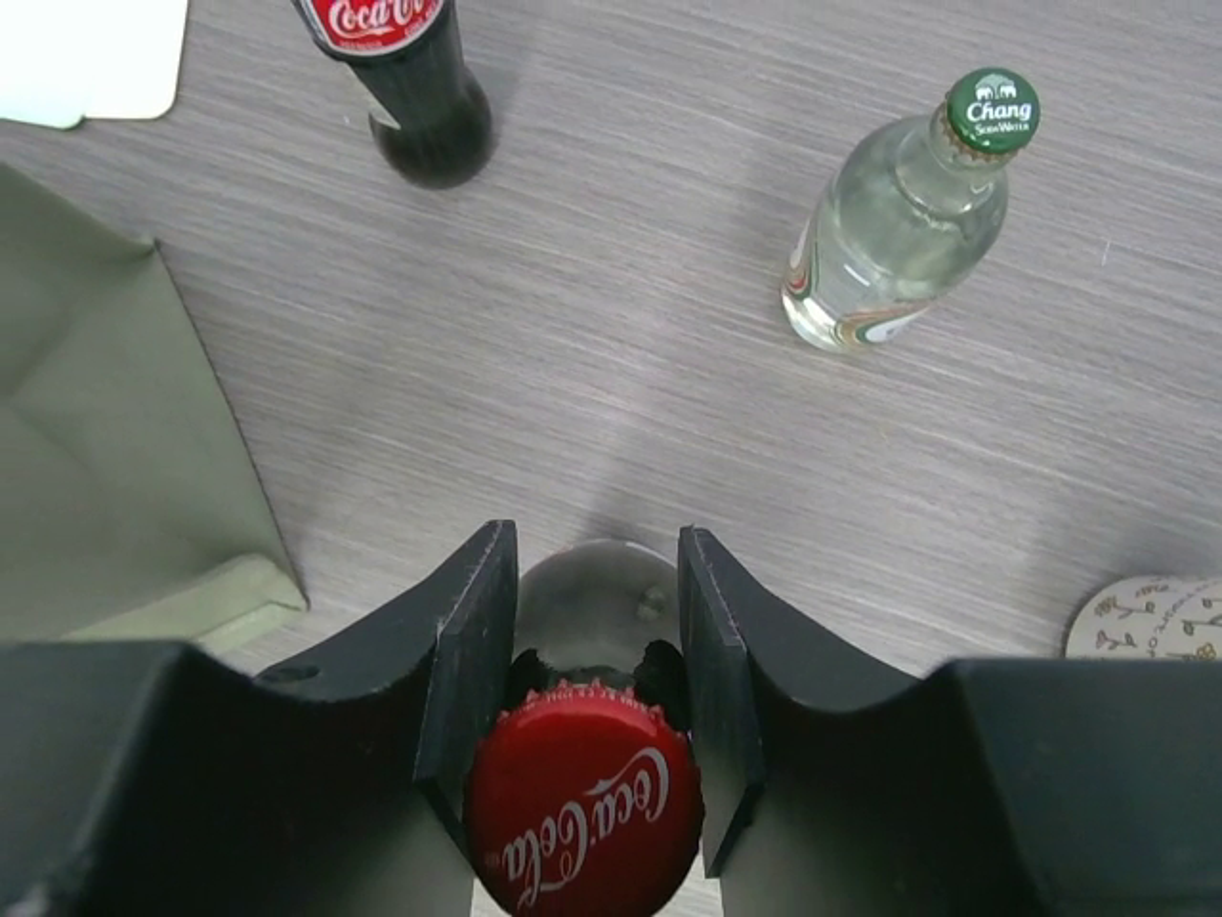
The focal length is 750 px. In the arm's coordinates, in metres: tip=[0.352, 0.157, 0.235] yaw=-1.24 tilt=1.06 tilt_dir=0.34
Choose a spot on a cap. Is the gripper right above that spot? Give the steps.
Cap: pixel (583, 788)
Spot straight below the gripper: (618, 577)
Offset right in the image ≈ 0.001 m
Offset up in the image ≈ -0.032 m
Image right, in the arm's axes = (cos(yaw), sin(yaw)) = (cos(-1.24), sin(-1.24)) = (0.325, -0.946)
Image up, in the arm's axes = (-sin(yaw), cos(yaw)) = (0.946, 0.325)
Move = offset right × image right + offset up × image up = 0.001 × (0.325, -0.946) + (-0.032) × (0.946, 0.325) = (-0.030, -0.011) m
Target = tip + move = (0.352, 0.157) + (-0.030, -0.011) = (0.322, 0.146) m
Distance to move = √((-0.030)² + (-0.011)²) = 0.032 m
Lined up (within 0.02 m)? 0.032 ≥ 0.02, so no
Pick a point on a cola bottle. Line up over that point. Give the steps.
Cola bottle: pixel (430, 115)
Spot straight below the gripper: (618, 577)
Offset right in the image ≈ -0.083 m
Offset up in the image ≈ 0.201 m
Image right, in the arm's axes = (cos(yaw), sin(yaw)) = (cos(-1.24), sin(-1.24)) = (0.325, -0.946)
Image up, in the arm's axes = (-sin(yaw), cos(yaw)) = (0.946, 0.325)
Move = offset right × image right + offset up × image up = -0.083 × (0.325, -0.946) + 0.201 × (0.946, 0.325) = (0.163, 0.144) m
Target = tip + move = (0.352, 0.157) + (0.163, 0.144) = (0.515, 0.301) m
Distance to move = √(0.163² + 0.144²) = 0.217 m
Lined up before the move (within 0.02 m)? 0.217 ≥ 0.02, so no
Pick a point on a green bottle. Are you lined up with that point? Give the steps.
Green bottle: pixel (909, 214)
Spot straight below the gripper: (618, 577)
Offset right in the image ≈ 0.100 m
Offset up in the image ≈ 0.116 m
Image right, in the arm's axes = (cos(yaw), sin(yaw)) = (cos(-1.24), sin(-1.24)) = (0.325, -0.946)
Image up, in the arm's axes = (-sin(yaw), cos(yaw)) = (0.946, 0.325)
Move = offset right × image right + offset up × image up = 0.100 × (0.325, -0.946) + 0.116 × (0.946, 0.325) = (0.142, -0.057) m
Target = tip + move = (0.352, 0.157) + (0.142, -0.057) = (0.494, 0.100) m
Distance to move = √(0.142² + (-0.057)²) = 0.153 m
Lined up (within 0.02 m)? 0.153 ≥ 0.02, so no
